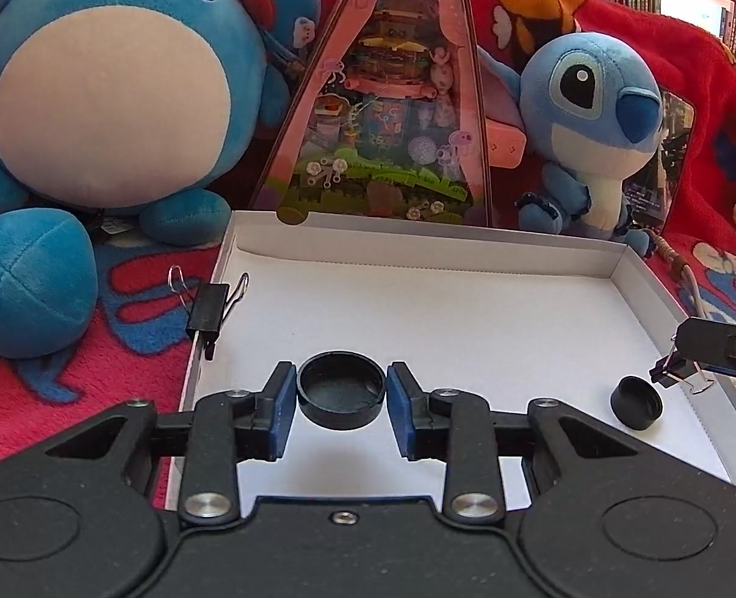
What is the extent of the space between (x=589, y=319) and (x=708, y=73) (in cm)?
36.9

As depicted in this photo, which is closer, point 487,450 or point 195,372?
point 487,450

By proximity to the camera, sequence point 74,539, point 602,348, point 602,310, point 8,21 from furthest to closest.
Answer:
point 602,310, point 602,348, point 8,21, point 74,539

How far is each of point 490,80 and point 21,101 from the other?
0.33 meters

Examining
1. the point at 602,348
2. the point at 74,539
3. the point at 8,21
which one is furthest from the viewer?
the point at 602,348

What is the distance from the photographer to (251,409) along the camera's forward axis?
0.344 feet

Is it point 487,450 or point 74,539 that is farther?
point 487,450

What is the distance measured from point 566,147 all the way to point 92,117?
32.7 centimetres

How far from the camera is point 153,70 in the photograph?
0.667ft

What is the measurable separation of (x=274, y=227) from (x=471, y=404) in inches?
8.24

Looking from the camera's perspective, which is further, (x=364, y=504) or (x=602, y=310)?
(x=602, y=310)

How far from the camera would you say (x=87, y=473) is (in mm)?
61

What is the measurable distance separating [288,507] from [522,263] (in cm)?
28.8

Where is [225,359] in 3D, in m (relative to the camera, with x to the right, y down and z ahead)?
(-0.069, 0.030, 0.215)

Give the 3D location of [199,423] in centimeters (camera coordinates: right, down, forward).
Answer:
(-3.4, 2.6, 8.6)

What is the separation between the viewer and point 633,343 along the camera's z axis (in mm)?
281

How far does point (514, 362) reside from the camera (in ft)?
0.83

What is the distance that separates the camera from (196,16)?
8.32 inches

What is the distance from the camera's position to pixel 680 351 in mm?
174

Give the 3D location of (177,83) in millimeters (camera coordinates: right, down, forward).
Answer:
(-104, -118, 215)

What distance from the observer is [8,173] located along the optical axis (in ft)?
0.67

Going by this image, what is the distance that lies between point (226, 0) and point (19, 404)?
26.0cm

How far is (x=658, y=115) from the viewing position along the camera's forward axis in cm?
28.7
